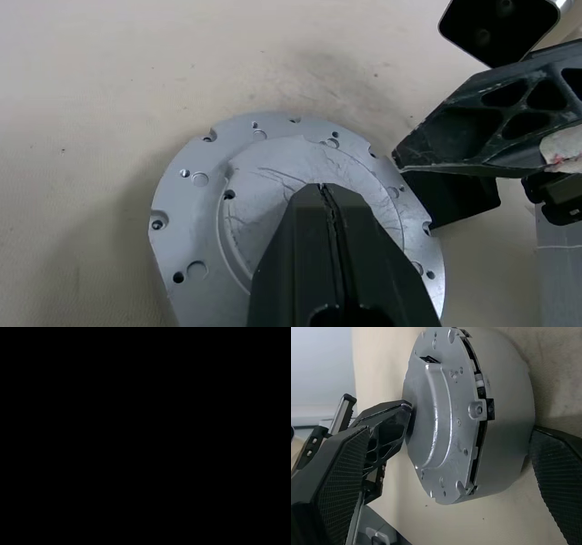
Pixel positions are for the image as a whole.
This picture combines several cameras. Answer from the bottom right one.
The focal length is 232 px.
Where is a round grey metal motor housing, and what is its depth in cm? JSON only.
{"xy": [501, 412], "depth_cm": 8.2}
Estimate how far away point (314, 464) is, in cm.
6.6
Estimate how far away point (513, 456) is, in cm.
8.9
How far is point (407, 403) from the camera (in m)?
0.136
